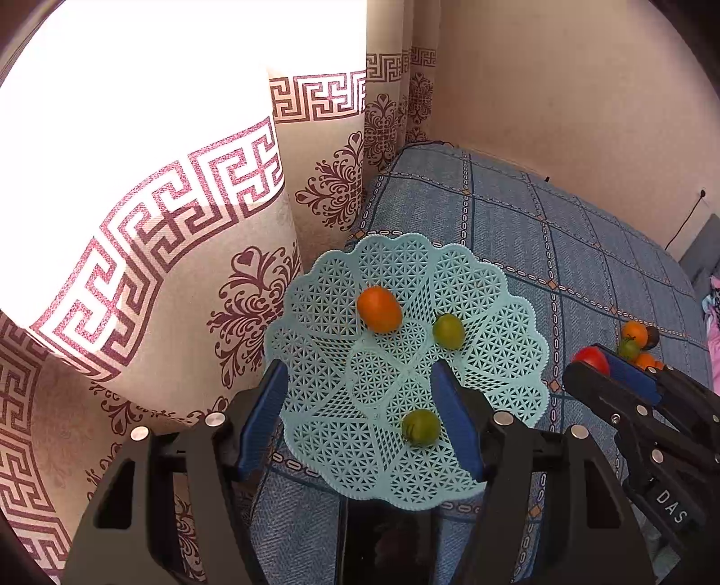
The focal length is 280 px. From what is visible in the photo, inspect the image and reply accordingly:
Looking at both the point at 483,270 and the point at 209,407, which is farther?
the point at 483,270

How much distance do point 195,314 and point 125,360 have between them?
6.0 centimetres

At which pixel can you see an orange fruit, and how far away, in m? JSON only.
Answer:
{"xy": [379, 308], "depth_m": 0.227}

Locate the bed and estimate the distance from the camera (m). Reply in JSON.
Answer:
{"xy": [563, 234], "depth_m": 0.331}

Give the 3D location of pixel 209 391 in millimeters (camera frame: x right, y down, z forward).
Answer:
(-98, 64, 157)

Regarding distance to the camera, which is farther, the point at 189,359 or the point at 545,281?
the point at 545,281

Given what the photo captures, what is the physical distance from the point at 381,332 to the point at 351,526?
0.165m

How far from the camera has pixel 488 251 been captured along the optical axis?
11.98 inches

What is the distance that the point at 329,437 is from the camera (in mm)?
178

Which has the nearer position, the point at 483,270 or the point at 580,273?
the point at 483,270

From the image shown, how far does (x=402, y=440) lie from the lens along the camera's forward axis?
194mm

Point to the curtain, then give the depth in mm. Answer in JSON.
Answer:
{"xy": [180, 216], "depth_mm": 111}

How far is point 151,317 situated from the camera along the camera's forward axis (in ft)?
0.342

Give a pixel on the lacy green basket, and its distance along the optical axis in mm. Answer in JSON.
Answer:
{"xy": [504, 288], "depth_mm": 220}

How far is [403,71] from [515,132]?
70.6cm

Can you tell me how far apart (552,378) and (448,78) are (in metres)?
1.019

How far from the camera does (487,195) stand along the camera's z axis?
0.367 m

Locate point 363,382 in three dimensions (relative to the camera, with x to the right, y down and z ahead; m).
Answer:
(0.006, 0.073, 0.223)

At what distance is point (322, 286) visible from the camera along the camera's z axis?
9.00 inches

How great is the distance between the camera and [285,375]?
0.364ft

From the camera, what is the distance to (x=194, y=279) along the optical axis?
0.136 metres
